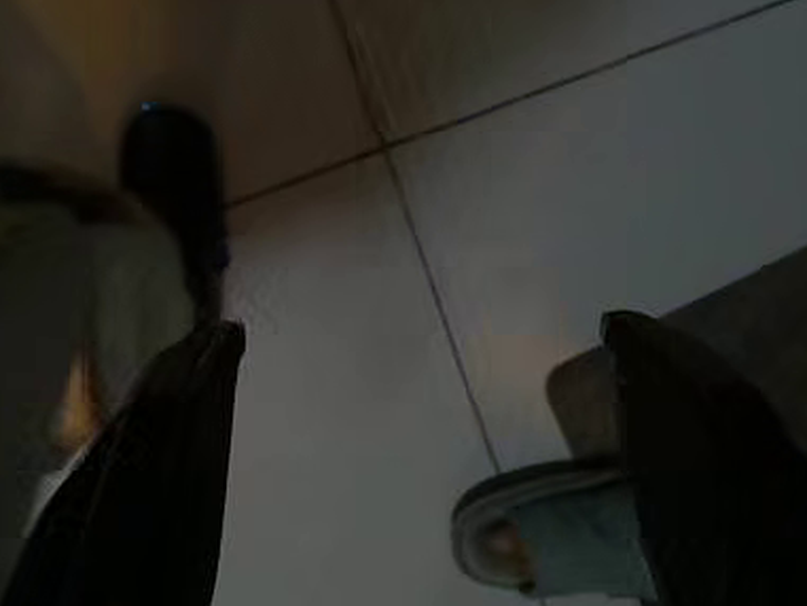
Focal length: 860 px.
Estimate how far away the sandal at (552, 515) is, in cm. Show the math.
Actual size ≈ 10.7 cm
Endpoints: (552, 462), (552, 598)
Size in pixels = 598 - 462 = 136 px
Depth = focal length · actual size / size in pixels = 860 · 10.7 / 136 = 67.7 cm
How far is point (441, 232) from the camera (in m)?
0.648
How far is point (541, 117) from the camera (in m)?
0.639
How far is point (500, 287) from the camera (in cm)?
66.3
